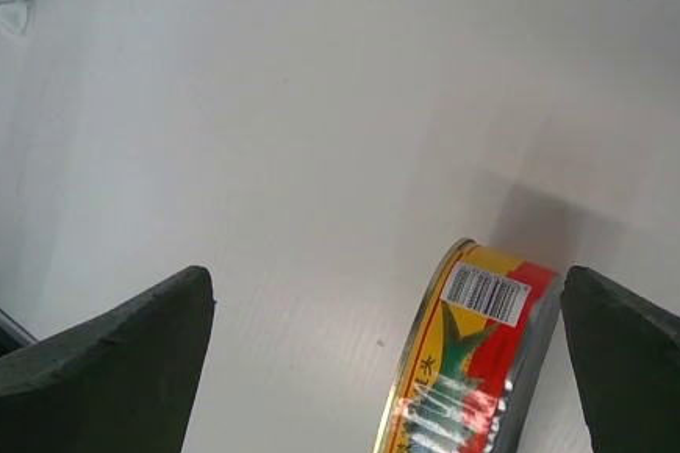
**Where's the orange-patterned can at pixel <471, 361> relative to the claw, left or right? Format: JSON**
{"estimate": "right"}

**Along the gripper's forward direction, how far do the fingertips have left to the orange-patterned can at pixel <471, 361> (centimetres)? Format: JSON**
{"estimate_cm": 1.9}

